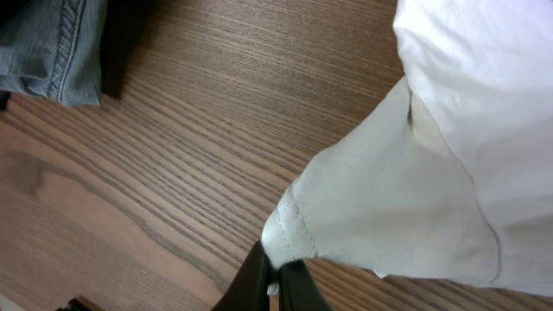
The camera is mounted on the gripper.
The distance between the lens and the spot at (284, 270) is 7.2 centimeters.
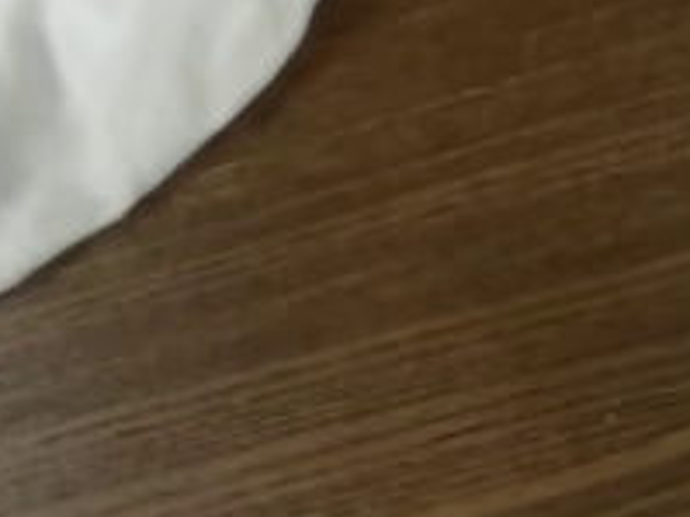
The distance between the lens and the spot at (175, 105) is 18.9 centimeters.
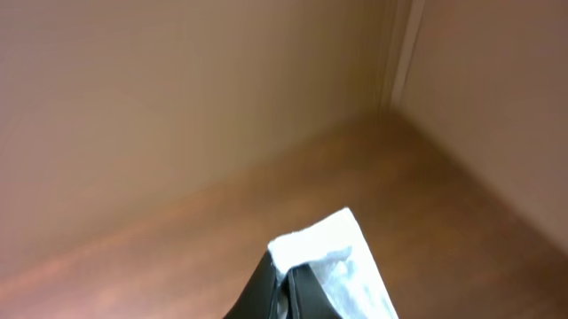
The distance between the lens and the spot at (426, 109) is 67.0 centimeters.
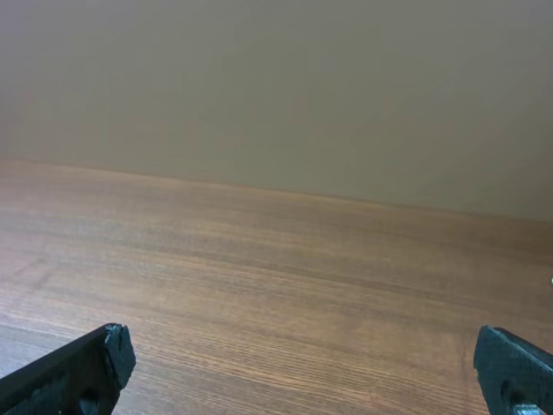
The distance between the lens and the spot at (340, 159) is 60.0 centimeters.
